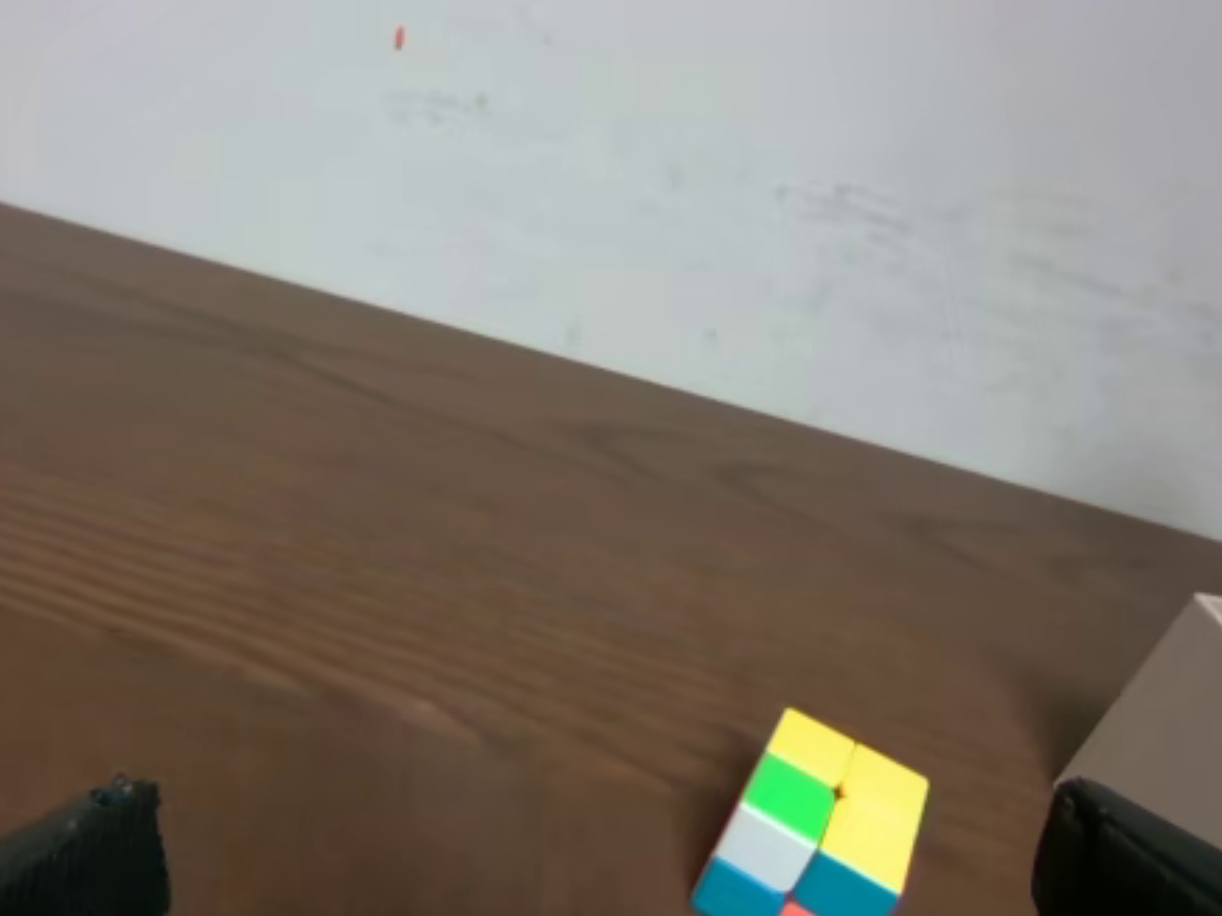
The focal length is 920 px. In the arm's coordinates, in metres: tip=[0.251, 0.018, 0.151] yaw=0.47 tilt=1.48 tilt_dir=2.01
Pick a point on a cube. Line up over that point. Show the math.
Cube: pixel (802, 880)
Going straight down, the gripper lands: below the image
Offset right in the image ≈ 0.097 m
Offset up in the image ≈ 0.102 m
Image right, in the arm's axes = (cos(yaw), sin(yaw)) = (cos(0.47), sin(0.47)) = (0.892, 0.453)
Image up, in the arm's axes = (-sin(yaw), cos(yaw)) = (-0.453, 0.892)
Move = offset right × image right + offset up × image up = 0.097 × (0.892, 0.453) + 0.102 × (-0.453, 0.892) = (0.040, 0.135) m
Target = tip + move = (0.251, 0.018) + (0.040, 0.135) = (0.291, 0.153) m
Distance to move = √(0.040² + 0.135²) = 0.141 m
Lined up before moving (within 0.02 m)? 0.141 ≥ 0.02, so no
